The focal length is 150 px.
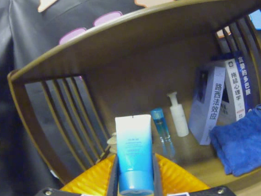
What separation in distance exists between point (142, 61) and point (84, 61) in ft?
0.747

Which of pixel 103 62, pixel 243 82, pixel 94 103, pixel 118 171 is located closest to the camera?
pixel 118 171

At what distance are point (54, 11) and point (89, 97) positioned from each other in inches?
21.03

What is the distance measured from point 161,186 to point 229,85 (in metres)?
0.380

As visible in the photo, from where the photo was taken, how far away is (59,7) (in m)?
0.547

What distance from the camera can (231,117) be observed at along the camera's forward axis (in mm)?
386

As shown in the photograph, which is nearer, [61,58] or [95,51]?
[61,58]

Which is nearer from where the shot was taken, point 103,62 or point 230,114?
point 230,114

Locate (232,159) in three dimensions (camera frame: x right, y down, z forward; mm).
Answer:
(204, 143, 228)

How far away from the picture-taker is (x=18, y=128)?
56.6 centimetres

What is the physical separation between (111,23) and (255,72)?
359mm

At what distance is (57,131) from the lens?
62.6cm

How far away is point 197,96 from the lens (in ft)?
1.560

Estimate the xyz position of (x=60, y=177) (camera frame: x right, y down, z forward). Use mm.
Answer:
(-169, 213, 281)

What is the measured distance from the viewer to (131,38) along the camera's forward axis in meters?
0.321

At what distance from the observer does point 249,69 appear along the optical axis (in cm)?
30.3

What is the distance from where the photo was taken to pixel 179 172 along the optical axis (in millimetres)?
97

